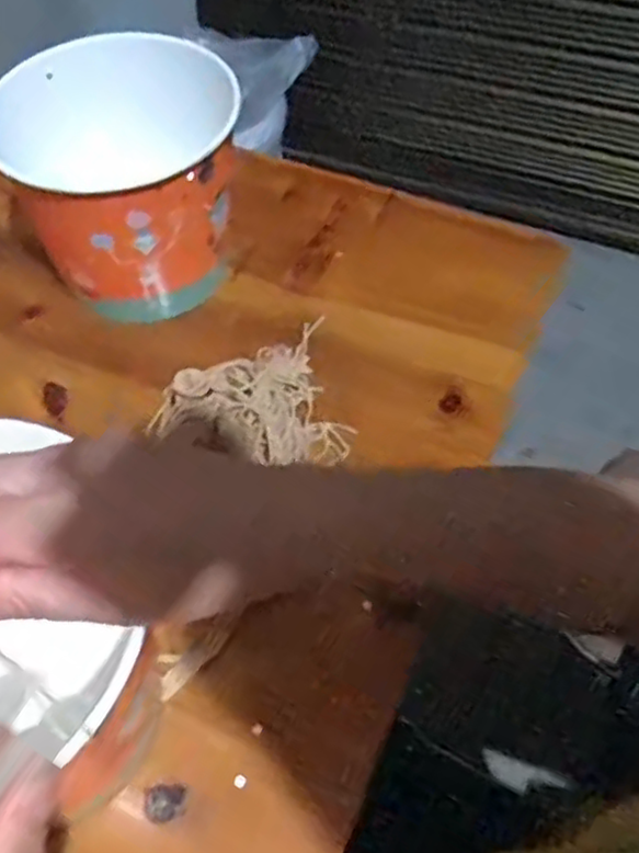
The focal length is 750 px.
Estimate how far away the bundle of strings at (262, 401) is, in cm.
48.2
